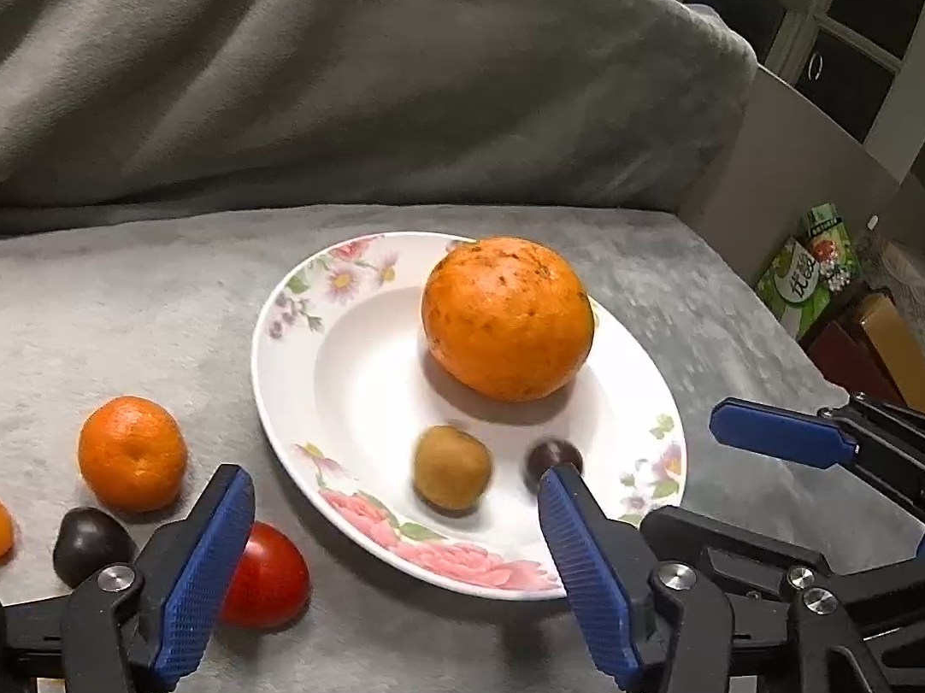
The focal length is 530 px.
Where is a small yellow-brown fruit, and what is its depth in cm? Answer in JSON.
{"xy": [452, 466], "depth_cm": 17.0}
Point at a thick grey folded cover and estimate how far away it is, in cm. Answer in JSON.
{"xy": [203, 51], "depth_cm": 21.3}
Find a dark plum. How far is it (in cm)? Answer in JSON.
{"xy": [559, 450], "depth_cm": 18.9}
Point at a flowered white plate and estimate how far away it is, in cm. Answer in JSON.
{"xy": [322, 384], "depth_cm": 19.4}
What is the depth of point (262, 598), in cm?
12.7
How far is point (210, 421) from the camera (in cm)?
18.6
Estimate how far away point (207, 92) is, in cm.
22.6
